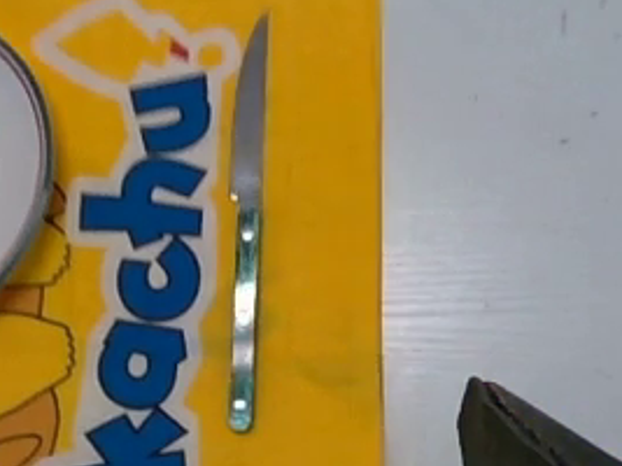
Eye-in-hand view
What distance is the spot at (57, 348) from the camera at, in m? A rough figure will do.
approx. 0.48m
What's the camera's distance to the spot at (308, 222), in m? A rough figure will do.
approx. 0.49m
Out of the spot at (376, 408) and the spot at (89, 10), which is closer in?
the spot at (376, 408)
